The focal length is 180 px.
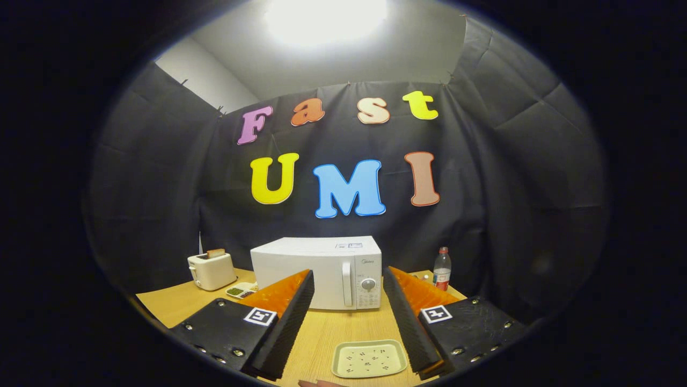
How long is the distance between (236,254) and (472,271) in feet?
4.189

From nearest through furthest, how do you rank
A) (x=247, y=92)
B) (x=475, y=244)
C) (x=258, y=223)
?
(x=475, y=244)
(x=258, y=223)
(x=247, y=92)

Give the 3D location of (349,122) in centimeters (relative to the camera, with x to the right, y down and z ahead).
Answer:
(0.4, -49.3, 88.1)

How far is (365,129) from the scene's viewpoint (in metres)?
0.863

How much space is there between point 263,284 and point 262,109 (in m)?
1.220

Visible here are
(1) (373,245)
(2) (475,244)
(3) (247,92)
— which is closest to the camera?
(1) (373,245)

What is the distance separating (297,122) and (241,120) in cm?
50.7

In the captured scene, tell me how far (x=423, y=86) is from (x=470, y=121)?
0.445 meters

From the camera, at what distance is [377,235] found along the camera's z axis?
77.9cm

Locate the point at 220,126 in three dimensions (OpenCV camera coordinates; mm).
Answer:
(-1013, -673, 1000)

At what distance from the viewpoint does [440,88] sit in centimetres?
80.8

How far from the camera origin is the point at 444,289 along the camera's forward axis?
1.464 feet

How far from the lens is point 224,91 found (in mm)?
1280

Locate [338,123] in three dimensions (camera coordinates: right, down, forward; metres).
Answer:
(-0.055, -0.485, 0.887)

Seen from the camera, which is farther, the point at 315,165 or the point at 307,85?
the point at 307,85

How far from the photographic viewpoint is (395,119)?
0.849 meters

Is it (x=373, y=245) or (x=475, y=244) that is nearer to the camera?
(x=373, y=245)

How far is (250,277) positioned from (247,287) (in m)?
0.158

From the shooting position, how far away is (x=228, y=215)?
876 millimetres

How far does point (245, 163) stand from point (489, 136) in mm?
1352

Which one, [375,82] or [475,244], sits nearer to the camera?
[475,244]

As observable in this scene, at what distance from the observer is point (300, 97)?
3.166 feet

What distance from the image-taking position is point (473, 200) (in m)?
0.672
